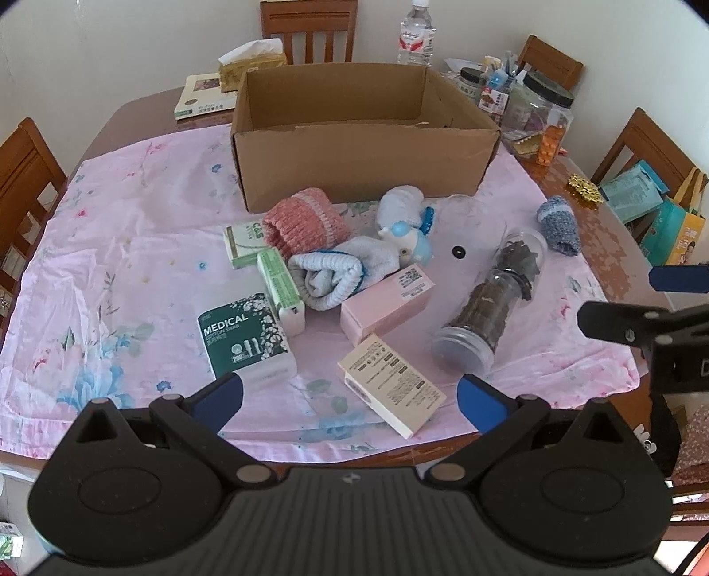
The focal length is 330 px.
If each half of the frame held a separate inventory, which half's inventory, left or right, would contain the pink floral cloth at (111, 275)?
Left
Which would more easily pass through a narrow gap, the beige carton at (392, 390) or the open cardboard box at (354, 146)?
The beige carton
